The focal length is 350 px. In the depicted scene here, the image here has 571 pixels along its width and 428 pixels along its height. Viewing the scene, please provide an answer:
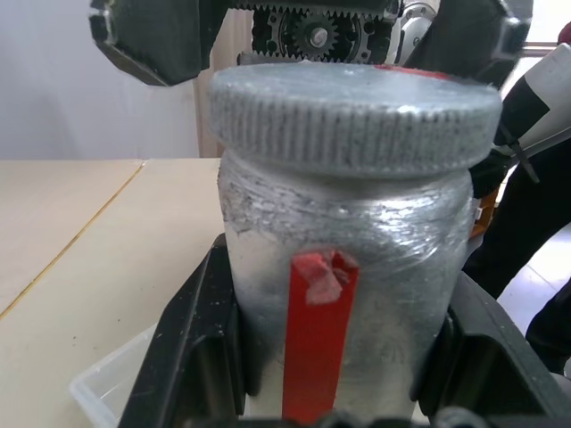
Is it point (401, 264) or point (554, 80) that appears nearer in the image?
point (401, 264)

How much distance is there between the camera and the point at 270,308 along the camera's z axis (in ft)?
0.197

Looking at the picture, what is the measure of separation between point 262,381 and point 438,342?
0.034 m

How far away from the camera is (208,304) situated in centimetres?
6.4

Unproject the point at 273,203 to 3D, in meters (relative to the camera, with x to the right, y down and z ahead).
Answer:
(-0.002, -0.002, 0.056)

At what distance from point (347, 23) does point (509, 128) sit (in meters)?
0.261

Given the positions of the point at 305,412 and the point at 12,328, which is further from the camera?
the point at 12,328

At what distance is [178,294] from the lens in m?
0.067

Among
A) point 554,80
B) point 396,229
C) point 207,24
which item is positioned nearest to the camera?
point 396,229

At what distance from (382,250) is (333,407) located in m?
0.033

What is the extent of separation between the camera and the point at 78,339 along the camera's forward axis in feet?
0.909

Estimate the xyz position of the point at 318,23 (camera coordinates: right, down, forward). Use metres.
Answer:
(0.011, -0.066, 0.118)

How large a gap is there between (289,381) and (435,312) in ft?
0.094

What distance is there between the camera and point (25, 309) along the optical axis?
1.014ft

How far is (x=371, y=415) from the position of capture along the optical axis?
0.067 meters

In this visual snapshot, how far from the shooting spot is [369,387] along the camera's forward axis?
0.208 feet

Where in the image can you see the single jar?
(343,267)

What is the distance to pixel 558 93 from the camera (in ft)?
0.903
